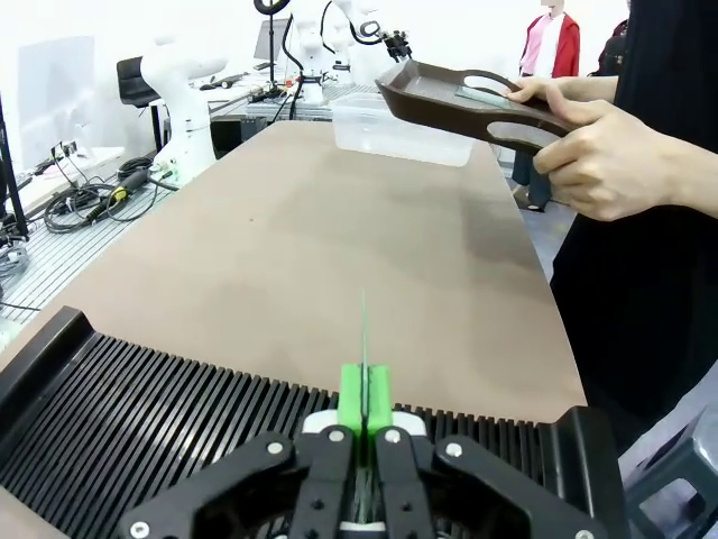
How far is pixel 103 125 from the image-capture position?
101.54 inches

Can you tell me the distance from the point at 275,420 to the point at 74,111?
131.0cm

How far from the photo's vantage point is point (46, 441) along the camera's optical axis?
0.223 meters

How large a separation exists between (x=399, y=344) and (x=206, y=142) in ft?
2.974

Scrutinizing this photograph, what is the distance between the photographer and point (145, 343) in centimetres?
35.2

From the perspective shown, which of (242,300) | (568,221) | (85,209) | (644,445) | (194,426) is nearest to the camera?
(194,426)

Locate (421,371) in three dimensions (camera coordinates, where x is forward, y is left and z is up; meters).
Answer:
(0.344, -0.054, -0.078)

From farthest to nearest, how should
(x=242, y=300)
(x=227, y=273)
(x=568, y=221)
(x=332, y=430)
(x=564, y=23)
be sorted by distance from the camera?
(x=568, y=221)
(x=564, y=23)
(x=227, y=273)
(x=242, y=300)
(x=332, y=430)

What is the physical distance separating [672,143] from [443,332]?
28.4 cm

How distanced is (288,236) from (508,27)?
3.245 metres

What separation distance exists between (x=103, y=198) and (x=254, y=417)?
2.969ft

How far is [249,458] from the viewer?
9.5 cm

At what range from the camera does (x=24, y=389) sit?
24.1 cm

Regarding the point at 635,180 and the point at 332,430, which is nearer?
the point at 332,430

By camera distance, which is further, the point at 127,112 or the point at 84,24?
the point at 127,112

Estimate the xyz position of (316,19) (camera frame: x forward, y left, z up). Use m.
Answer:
(1.748, 0.218, 1.344)

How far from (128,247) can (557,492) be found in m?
0.563

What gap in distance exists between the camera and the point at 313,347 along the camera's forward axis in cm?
36.3

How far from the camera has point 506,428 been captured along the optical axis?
271 mm

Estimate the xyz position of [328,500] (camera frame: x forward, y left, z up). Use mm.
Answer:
(85, 7, -51)

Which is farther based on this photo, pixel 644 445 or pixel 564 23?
pixel 564 23

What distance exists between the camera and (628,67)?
38.4 cm

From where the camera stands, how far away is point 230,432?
0.260m
